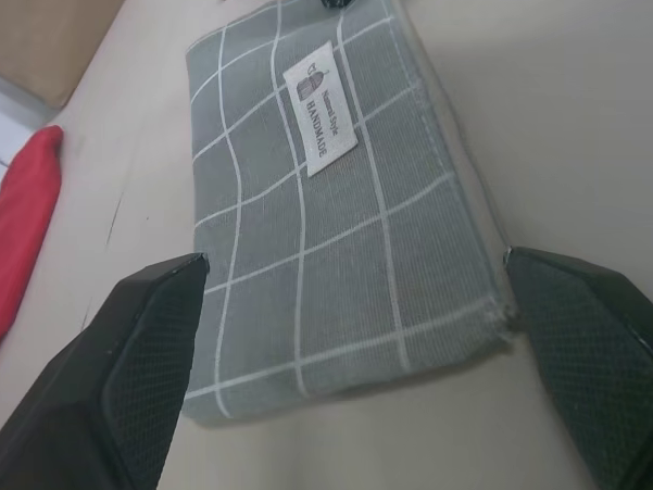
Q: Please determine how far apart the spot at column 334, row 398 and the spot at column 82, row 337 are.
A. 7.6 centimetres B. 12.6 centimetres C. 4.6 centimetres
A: A
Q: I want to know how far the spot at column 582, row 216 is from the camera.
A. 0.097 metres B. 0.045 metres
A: A
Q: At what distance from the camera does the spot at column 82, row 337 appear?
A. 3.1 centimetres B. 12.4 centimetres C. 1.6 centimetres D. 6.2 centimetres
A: D
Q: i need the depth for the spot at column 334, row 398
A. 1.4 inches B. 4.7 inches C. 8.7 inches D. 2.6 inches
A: B
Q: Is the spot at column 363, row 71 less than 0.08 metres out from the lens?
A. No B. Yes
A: A
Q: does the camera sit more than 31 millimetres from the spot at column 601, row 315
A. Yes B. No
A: A
